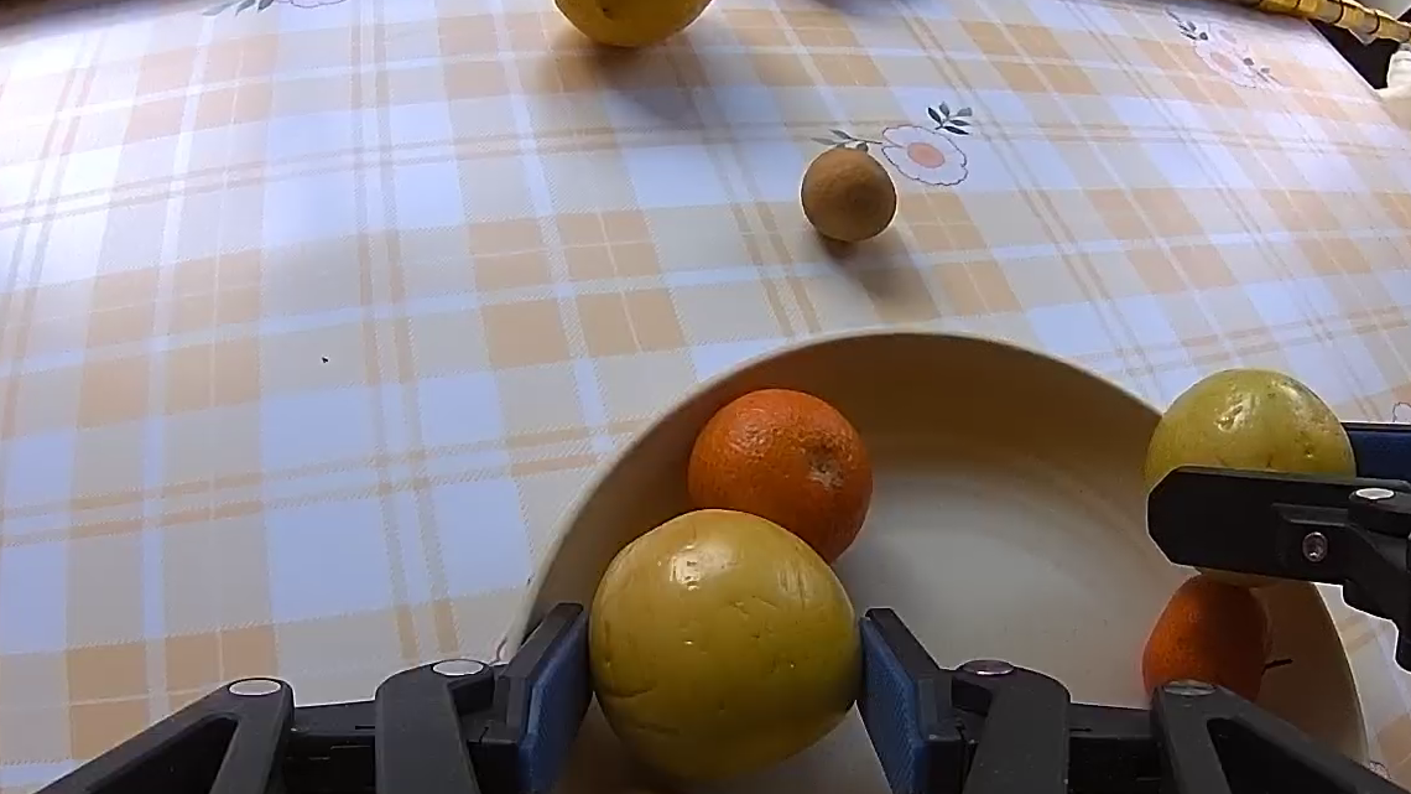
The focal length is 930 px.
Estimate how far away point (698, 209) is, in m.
0.261
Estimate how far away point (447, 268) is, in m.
0.231
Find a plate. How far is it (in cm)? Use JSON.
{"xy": [1000, 534], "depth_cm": 21.5}
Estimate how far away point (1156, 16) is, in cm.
41.6
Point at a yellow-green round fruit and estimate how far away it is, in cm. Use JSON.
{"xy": [725, 641], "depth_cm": 12.8}
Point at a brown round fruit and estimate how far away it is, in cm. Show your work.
Pixel: (849, 193)
Edges: (813, 161), (882, 230)
Size in pixels = √((882 - 813)² + (230 - 161)²) = 98 px
Actual size ≈ 2.8 cm
Depth = focal length × actual size / size in pixels = 930 × 2.8 / 98 = 26.6 cm
